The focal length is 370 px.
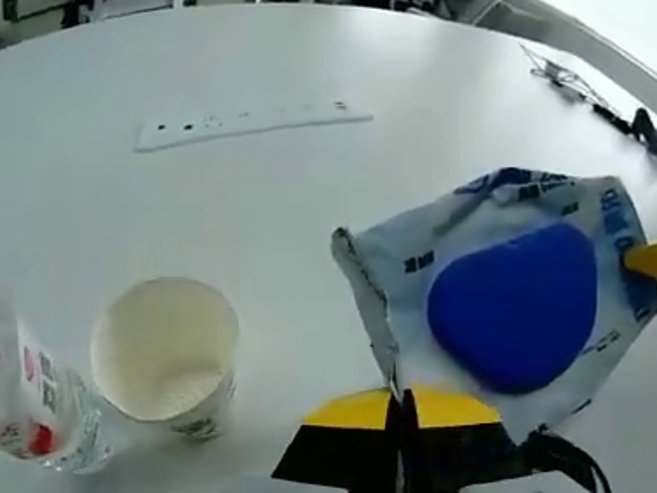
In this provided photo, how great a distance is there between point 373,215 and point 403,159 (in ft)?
0.352

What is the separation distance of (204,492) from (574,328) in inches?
8.59

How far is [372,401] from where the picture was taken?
0.102 metres

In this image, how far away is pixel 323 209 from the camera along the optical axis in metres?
0.328

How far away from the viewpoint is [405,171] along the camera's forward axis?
38.7 cm

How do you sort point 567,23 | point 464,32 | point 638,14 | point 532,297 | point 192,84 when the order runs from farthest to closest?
point 567,23 > point 638,14 > point 464,32 > point 192,84 > point 532,297

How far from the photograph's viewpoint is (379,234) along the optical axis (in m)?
0.147

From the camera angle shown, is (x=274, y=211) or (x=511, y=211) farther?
(x=274, y=211)

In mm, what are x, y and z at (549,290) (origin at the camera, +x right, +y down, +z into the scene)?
(104, 22, 151)

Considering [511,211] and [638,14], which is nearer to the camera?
[511,211]

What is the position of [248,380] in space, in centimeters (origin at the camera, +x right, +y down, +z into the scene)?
(-5.3, 8.4, 21.9)

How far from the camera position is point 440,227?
0.154 meters

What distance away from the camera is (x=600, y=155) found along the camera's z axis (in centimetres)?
54.9

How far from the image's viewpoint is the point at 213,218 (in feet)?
0.989

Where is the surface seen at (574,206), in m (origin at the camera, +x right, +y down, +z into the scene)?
(0.137, -0.022, 0.173)

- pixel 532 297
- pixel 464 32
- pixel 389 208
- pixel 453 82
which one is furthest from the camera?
pixel 464 32

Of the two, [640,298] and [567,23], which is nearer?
[640,298]

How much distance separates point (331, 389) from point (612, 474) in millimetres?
233

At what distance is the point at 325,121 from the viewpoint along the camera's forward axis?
42.7 cm

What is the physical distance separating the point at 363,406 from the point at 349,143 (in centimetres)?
34.6

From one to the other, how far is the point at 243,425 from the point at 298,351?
0.064 metres

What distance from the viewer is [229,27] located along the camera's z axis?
0.624 meters

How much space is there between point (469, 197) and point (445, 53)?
0.725m
